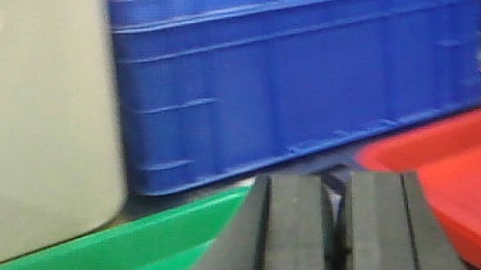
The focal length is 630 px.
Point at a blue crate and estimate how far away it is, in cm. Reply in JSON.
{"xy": [242, 90], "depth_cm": 61.2}
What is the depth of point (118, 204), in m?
0.57
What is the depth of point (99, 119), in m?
0.53
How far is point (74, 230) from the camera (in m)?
0.54
